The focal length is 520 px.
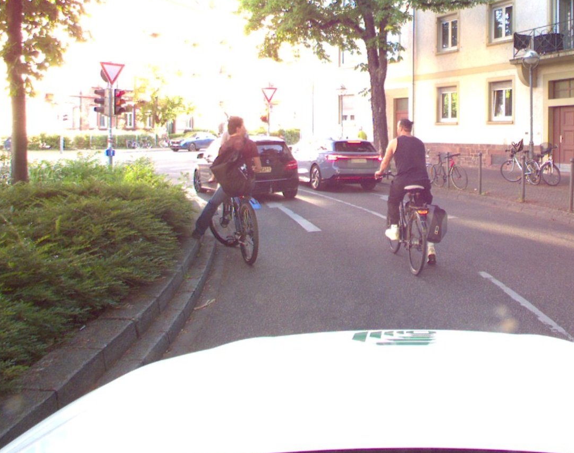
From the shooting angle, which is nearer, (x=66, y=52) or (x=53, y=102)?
(x=66, y=52)

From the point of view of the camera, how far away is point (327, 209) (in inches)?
431

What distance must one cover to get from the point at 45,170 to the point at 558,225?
11.2 meters

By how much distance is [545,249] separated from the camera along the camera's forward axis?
21.4 feet

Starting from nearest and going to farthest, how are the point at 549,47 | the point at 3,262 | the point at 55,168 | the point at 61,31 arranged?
the point at 3,262, the point at 61,31, the point at 55,168, the point at 549,47

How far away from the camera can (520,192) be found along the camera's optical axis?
1084 centimetres

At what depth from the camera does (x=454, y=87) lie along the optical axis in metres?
20.4

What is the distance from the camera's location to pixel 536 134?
16574mm

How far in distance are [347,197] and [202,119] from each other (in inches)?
2089

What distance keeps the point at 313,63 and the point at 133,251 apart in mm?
24586

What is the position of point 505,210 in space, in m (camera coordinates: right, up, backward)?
(4.50, 0.27, -10.04)

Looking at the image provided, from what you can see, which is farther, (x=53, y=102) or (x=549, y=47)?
(x=53, y=102)

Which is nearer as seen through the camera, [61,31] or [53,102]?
[61,31]

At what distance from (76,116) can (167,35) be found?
14.2 metres

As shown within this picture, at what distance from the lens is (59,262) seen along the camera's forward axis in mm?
4155

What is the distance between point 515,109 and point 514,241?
1227 cm

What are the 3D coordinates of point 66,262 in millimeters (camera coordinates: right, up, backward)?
(-1535, -212, -4216)

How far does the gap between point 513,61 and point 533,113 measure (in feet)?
6.53

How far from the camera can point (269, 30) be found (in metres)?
21.1

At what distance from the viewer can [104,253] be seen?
4.94 metres

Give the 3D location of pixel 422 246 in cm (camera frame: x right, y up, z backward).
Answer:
(151, -22, -560)

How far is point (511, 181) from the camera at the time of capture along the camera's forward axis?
1420 centimetres

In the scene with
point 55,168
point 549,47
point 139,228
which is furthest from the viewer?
point 549,47
